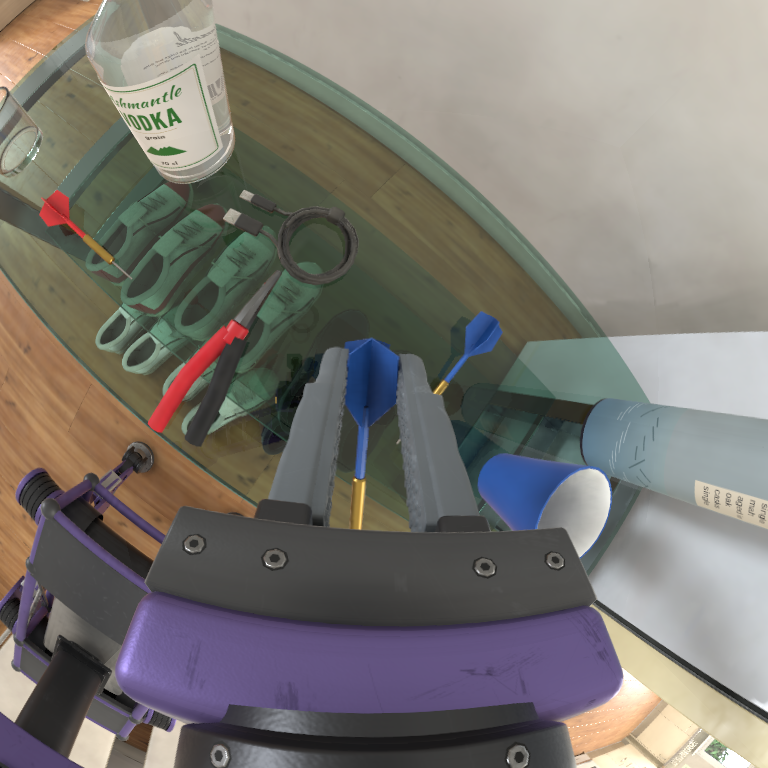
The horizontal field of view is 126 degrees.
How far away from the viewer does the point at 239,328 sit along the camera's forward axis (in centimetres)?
26.0

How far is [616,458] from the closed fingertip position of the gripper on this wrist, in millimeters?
312

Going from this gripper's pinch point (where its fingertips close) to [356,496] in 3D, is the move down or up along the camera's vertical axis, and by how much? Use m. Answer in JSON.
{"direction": "down", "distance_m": 0.070}

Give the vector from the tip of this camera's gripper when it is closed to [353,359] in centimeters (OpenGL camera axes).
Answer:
(-0.8, 0.2, 1.8)

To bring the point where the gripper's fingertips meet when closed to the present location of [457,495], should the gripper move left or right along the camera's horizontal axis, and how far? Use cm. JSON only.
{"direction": "right", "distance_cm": 2.4}

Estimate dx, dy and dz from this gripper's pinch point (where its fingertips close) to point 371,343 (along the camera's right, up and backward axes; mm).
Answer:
(0, 10, 11)

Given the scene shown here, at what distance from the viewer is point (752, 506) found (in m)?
0.155

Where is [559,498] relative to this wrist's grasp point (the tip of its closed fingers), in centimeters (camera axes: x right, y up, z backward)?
(17.6, -12.0, -13.0)

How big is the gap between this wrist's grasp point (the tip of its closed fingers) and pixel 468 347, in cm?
16.8

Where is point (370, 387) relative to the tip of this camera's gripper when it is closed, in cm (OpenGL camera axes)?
(-0.1, -1.0, 0.4)

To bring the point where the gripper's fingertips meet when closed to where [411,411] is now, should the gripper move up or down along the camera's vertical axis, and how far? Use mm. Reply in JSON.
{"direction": "down", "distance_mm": 18}

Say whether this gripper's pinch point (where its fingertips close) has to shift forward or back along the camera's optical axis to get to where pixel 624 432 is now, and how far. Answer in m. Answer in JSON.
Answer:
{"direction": "forward", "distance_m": 0.142}

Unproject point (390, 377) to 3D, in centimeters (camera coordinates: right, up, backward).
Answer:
(0.3, 0.3, -15.6)

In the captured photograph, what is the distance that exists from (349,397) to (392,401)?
0.020 m

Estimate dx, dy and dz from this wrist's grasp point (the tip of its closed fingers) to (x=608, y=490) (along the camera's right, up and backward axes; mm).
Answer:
(196, -99, -77)

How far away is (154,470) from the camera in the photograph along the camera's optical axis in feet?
2.807

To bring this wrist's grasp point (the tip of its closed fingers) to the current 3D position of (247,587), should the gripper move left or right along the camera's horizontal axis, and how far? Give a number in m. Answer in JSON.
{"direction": "left", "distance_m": 0.016}

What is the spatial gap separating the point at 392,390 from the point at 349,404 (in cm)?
2.0

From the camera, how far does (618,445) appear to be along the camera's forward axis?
31.4 cm

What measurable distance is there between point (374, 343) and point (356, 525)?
10.7 centimetres
